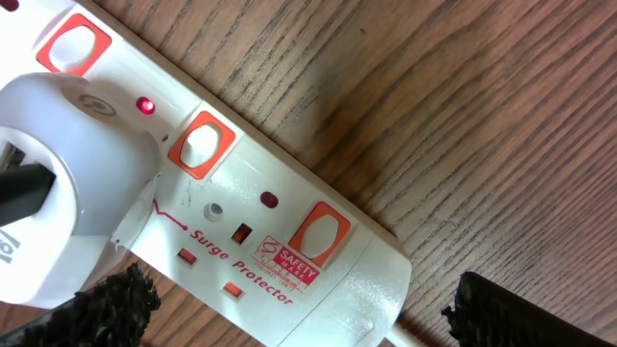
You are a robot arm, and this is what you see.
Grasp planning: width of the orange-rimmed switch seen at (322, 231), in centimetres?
roughly 1.6 centimetres

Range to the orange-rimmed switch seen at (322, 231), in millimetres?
roughly 118 millimetres

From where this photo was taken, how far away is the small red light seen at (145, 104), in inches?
roughly 4.3 inches

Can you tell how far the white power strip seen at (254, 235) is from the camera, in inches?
roughly 4.6 inches

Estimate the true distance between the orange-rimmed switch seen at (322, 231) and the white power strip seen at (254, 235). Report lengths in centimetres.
roughly 2.6 centimetres

